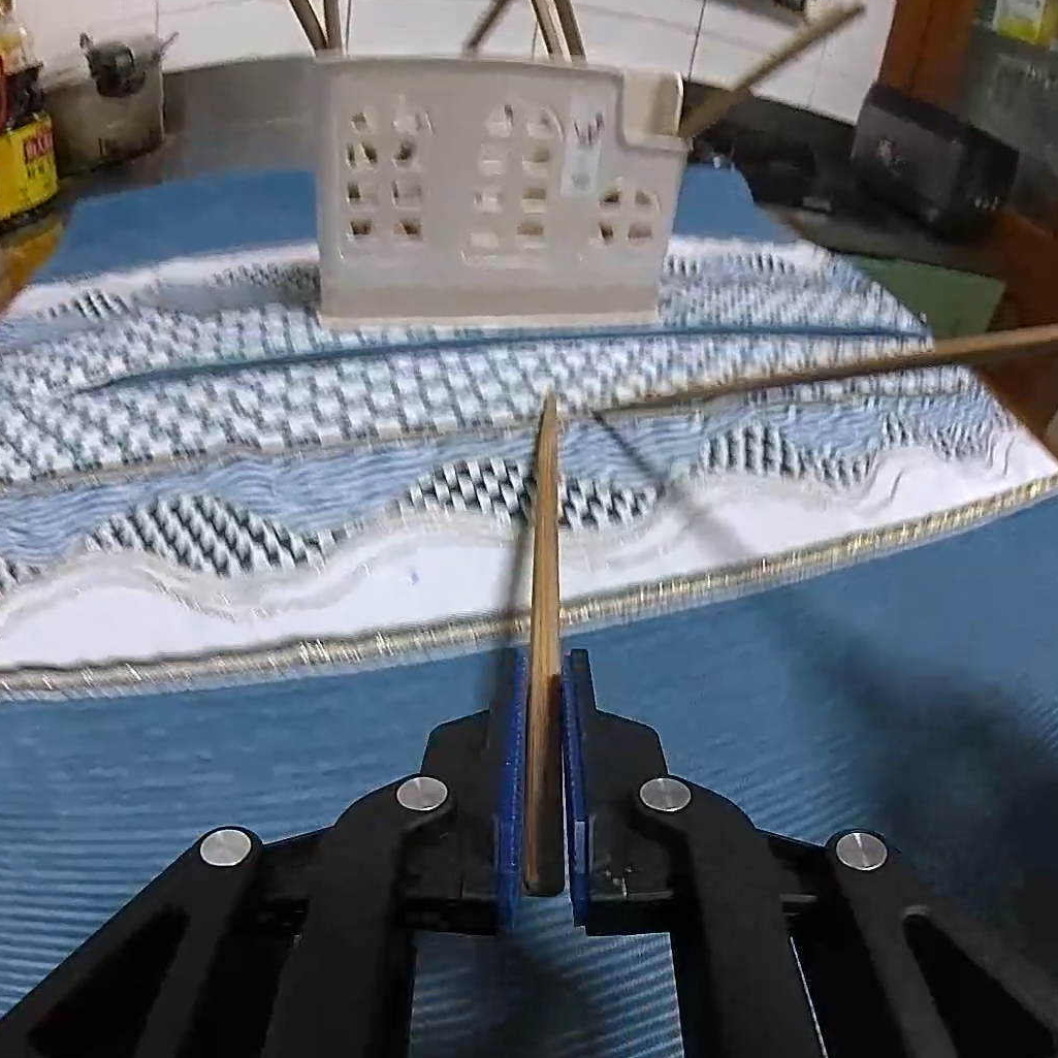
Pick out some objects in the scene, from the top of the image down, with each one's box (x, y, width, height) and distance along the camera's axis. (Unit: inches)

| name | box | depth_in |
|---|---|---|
| white plastic basket | [317, 57, 371, 264] | 11.0 |
| black toaster | [851, 84, 168, 154] | 34.4 |

